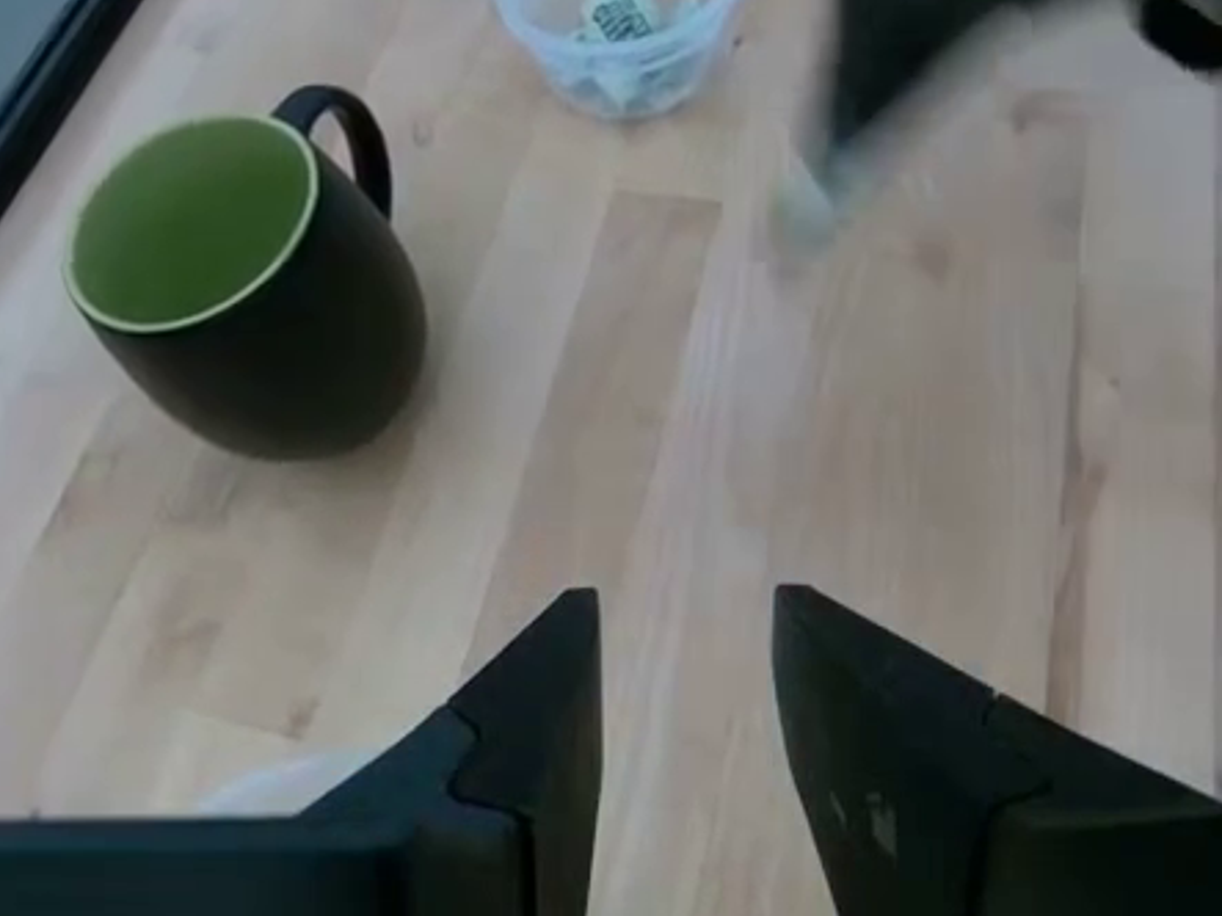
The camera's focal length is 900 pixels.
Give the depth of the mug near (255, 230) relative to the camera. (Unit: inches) 11.9 in
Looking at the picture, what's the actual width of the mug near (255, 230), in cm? 9.5 cm
